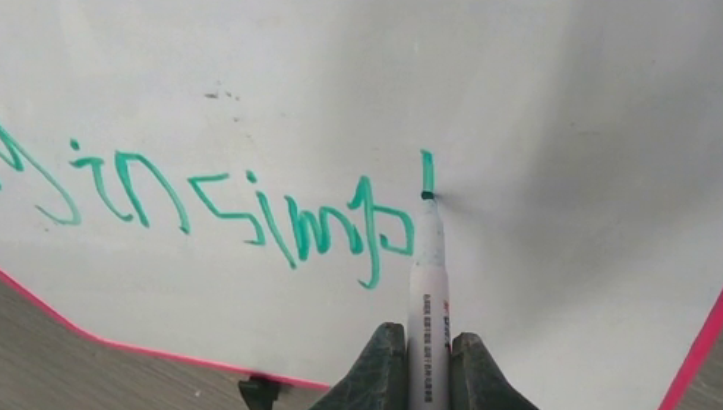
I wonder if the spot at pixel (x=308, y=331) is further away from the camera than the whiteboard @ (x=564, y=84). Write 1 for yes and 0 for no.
1

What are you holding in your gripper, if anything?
A white marker

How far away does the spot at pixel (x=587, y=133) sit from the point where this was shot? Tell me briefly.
Maybe 15.0cm.

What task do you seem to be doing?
Writing on a whiteboard

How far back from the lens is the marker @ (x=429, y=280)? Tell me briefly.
Maybe 14.9cm.

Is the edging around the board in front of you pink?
Yes, it is pink

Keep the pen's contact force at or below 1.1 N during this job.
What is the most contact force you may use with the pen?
1.1 N

